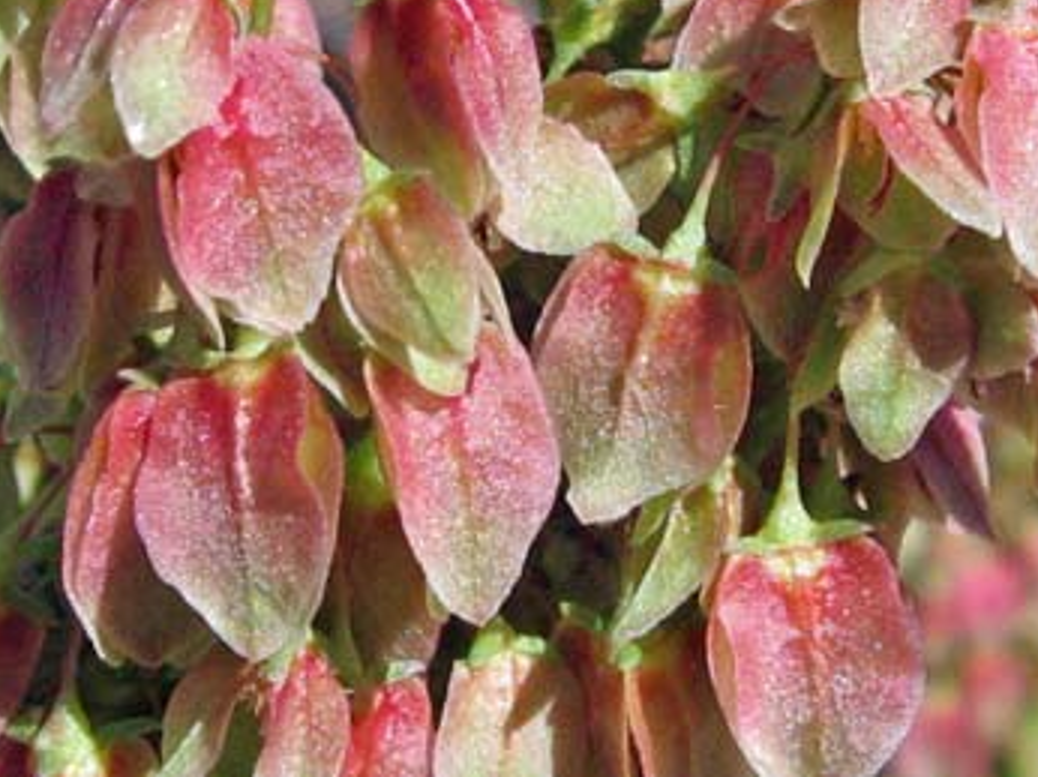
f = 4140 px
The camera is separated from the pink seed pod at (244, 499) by 19.2 cm.
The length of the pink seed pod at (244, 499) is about 1.4 cm.
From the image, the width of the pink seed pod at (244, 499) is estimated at 0.9 cm.
